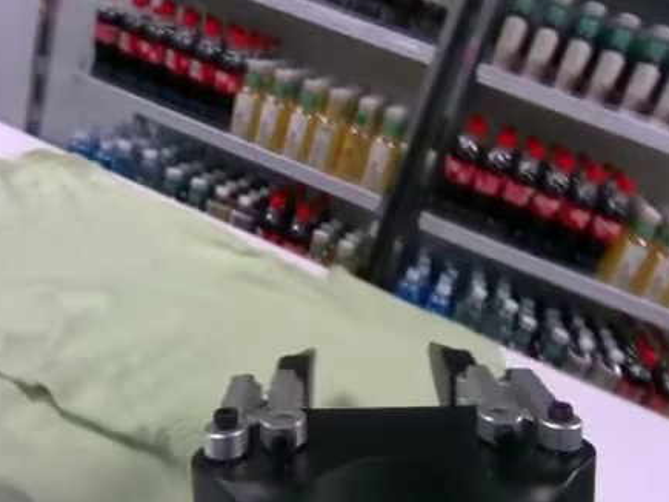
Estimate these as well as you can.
Order the spot at pixel column 283, row 270 and the spot at pixel column 169, row 388 by distance to the camera: which is closest?
Answer: The spot at pixel column 169, row 388
What's the range from the camera to the spot at pixel column 53, row 39 (cm)?
Answer: Approximately 130.3 cm
Between the spot at pixel column 365, row 264 and the spot at pixel column 534, row 364, how far is it (cm)?
Answer: Approximately 72.5 cm
